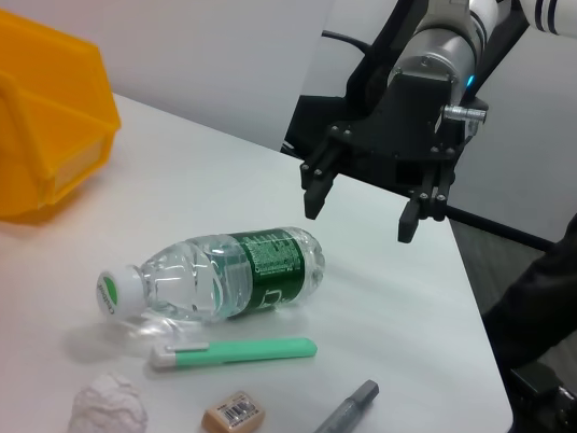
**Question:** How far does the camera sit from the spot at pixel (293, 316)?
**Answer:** 51.8 cm, roughly.

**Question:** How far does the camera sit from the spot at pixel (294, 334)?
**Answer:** 49.5 cm, roughly.

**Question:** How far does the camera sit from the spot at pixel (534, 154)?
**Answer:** 278.6 cm, roughly.

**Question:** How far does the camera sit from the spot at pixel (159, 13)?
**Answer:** 81.0 cm, roughly.

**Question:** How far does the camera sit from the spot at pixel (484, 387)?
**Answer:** 51.9 cm, roughly.

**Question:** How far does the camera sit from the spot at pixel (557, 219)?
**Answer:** 293.3 cm, roughly.

